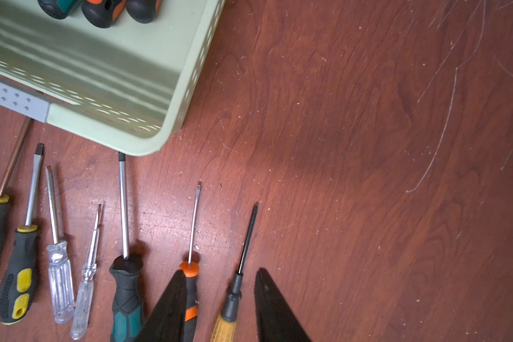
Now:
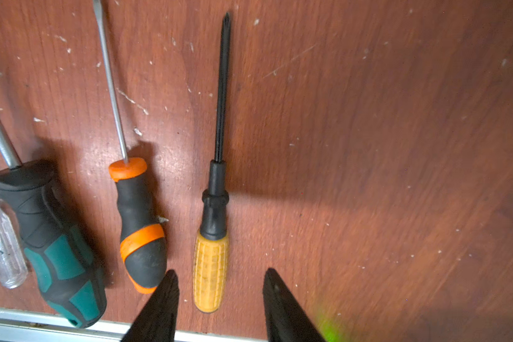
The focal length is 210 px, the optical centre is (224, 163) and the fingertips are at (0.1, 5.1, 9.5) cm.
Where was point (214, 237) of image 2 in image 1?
[229, 320]
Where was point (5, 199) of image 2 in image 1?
[118, 279]
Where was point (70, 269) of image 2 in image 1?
[136, 330]
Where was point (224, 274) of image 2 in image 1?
out of view
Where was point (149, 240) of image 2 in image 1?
[191, 316]
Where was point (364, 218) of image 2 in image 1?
[317, 319]
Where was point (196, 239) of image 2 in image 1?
[217, 319]
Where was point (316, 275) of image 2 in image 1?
out of view
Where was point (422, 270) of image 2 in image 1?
out of view
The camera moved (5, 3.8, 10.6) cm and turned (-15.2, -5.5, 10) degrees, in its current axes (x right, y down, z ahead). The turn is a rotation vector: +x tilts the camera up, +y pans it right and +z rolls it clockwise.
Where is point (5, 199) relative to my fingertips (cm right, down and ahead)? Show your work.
Match in image 1: (118, 279)
Lens distortion: small
With the camera's turn undone = (118, 279) rotated by (15.2, 5.5, -10) degrees = (166, 224)
Disparity in x = 166 - 5 = 161 px
Pixels from centre = 166 - 224 = -58 px
Depth = (focal length · move right - pixels from centre · move ahead) / disparity = (210 · 5 - (-58) · 10.6) / 161 = (1050 - (-614.8)) / 161 = 1664.8 / 161 = 10.3 cm
Right of the camera ≈ -10.8 cm
Down from the camera ≈ 1.6 cm
Offset = (right, down, depth) - fingertips = (-10.8, 1.6, 10.3) - (0.1, 5.1, 9.5) = (-10.9, -3.5, 0.8) cm
Between the fingers? no
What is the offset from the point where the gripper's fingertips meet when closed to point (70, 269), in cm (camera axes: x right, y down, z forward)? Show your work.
Match in image 1: (136, 330)
Lens distortion: small
With the camera's turn undone = (136, 330) rotated by (15.2, 5.5, -10) degrees = (190, 259)
Disparity in x = 190 - 70 = 120 px
Pixels from centre = 190 - 224 = -34 px
Depth = (focal length · move right - pixels from centre · move ahead) / disparity = (210 · 5 - (-34) · 10.6) / 120 = (1050 - (-360.4)) / 120 = 1410.4 / 120 = 11.8 cm
Right of the camera ≈ -8.7 cm
Down from the camera ≈ 5.6 cm
Offset = (right, down, depth) - fingertips = (-8.7, 5.6, 11.8) - (0.1, 5.1, 9.5) = (-8.8, 0.5, 2.3) cm
Between the fingers? no
